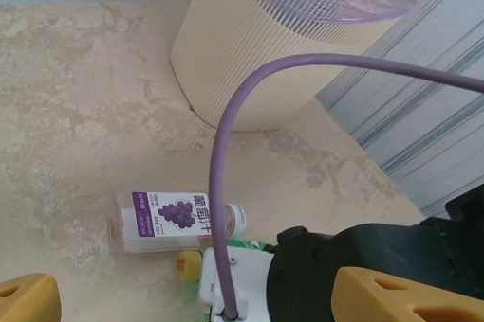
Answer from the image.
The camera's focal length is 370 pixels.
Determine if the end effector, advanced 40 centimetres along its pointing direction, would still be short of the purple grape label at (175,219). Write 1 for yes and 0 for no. 0
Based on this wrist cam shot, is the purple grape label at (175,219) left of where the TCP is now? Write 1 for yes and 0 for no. 1
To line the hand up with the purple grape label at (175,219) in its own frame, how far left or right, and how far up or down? left by 1.8 centimetres, down by 16.9 centimetres
